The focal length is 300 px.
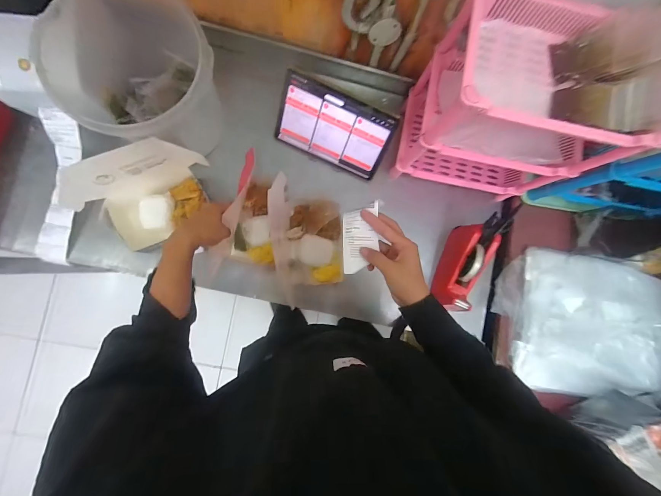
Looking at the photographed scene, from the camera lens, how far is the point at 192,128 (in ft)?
1.90

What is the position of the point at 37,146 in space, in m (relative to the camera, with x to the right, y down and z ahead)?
(-0.648, -0.225, 0.655)

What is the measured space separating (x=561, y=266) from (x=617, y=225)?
18.0 cm

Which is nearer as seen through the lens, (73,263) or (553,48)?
(553,48)

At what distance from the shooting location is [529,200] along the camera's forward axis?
2.302 feet

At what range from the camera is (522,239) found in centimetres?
69.4

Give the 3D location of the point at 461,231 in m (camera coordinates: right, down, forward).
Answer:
(0.302, -0.037, 0.681)

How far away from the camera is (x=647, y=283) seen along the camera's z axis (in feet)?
2.10

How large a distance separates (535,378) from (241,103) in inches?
37.32

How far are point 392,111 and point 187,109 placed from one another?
47.1 cm

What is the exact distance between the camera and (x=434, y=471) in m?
0.34

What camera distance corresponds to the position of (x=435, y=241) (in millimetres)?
769

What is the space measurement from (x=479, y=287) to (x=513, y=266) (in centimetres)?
8.8

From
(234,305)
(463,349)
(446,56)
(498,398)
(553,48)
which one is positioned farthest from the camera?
(234,305)

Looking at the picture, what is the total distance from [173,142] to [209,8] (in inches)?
12.22

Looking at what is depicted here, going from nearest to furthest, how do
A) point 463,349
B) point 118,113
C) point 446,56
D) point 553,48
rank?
point 463,349 < point 553,48 < point 446,56 < point 118,113

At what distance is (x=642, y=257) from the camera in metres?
0.67

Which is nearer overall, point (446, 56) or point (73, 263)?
point (446, 56)

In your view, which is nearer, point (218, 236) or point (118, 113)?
point (218, 236)

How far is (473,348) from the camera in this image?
0.40 m

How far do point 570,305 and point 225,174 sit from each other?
2.919 feet

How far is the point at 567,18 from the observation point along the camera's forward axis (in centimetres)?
43.7

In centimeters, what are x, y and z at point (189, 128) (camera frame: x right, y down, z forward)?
(-27.2, -23.0, 57.3)
